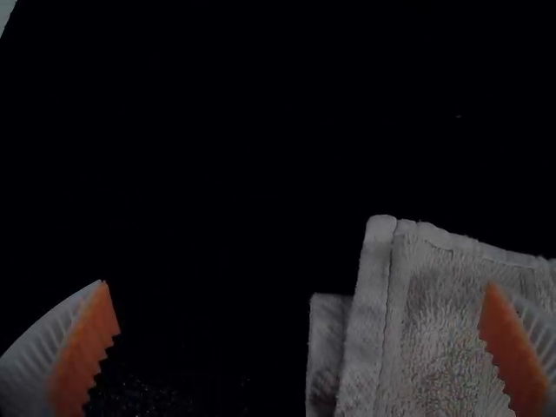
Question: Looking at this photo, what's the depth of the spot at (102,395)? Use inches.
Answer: 7.7 in

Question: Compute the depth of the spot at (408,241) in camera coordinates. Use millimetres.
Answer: 198 mm

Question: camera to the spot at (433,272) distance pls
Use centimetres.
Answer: 19.5 cm

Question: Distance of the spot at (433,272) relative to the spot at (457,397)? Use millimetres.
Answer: 55 mm

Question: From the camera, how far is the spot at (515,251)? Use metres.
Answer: 0.212 m

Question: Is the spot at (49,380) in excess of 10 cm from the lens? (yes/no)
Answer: no

